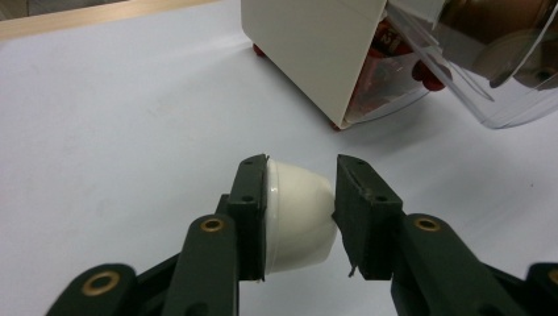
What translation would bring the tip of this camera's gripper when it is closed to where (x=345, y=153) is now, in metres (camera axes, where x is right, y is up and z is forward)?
(0.043, 0.011, 0.116)

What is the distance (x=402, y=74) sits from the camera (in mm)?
194

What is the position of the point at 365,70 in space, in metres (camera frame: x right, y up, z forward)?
(0.054, 0.055, 0.178)

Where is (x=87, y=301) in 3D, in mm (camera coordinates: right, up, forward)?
(-35, -26, 51)

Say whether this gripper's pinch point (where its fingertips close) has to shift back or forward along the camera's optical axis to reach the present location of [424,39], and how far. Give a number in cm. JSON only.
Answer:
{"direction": "forward", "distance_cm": 2.7}

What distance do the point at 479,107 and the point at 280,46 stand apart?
0.159m

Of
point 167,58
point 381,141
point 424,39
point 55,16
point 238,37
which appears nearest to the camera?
point 424,39

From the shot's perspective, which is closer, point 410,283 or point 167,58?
point 410,283

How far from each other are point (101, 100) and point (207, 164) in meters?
0.117

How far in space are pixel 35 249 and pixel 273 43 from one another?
22.3 centimetres

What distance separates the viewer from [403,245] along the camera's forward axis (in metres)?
0.068

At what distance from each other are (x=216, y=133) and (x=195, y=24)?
0.172m

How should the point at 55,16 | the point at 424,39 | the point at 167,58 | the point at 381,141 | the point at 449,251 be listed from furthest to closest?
the point at 55,16 → the point at 167,58 → the point at 381,141 → the point at 424,39 → the point at 449,251

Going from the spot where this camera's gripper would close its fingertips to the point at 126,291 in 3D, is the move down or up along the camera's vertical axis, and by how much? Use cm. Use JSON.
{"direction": "down", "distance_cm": 1.8}

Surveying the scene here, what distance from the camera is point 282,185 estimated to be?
101 millimetres

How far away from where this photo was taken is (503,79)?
121 millimetres

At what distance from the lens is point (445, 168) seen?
0.748 feet

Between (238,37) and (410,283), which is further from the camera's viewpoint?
(238,37)

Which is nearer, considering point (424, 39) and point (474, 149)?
point (424, 39)

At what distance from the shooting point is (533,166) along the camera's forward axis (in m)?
0.236

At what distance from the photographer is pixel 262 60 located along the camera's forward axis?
0.294m

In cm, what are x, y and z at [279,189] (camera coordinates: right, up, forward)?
(0.0, -1.0, 9.8)

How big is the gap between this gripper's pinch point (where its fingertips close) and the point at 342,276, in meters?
0.091

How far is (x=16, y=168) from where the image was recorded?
0.199 metres

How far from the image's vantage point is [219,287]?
0.052 meters

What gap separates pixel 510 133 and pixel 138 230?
0.317m

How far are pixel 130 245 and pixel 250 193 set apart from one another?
0.434 feet
